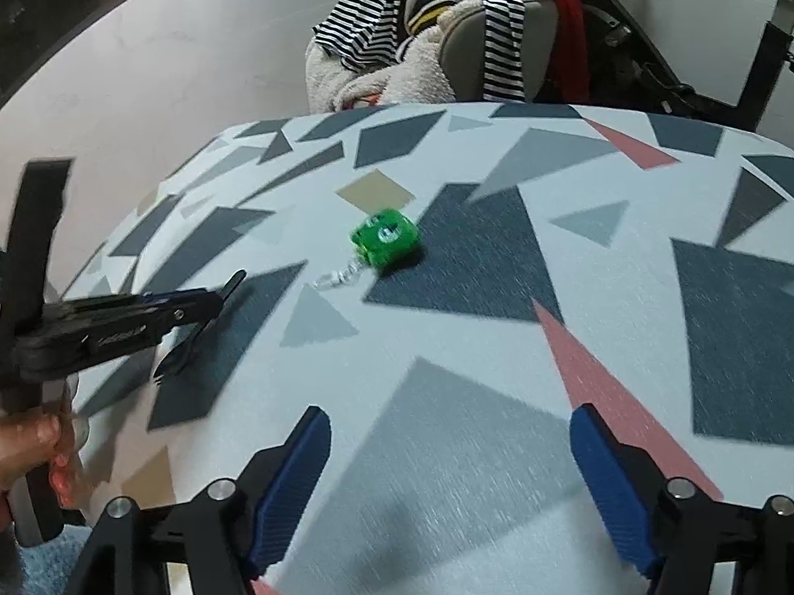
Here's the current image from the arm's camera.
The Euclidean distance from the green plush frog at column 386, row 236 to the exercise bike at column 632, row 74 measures 970 mm.
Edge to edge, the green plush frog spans 41 mm.
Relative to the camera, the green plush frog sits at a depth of 240 mm.
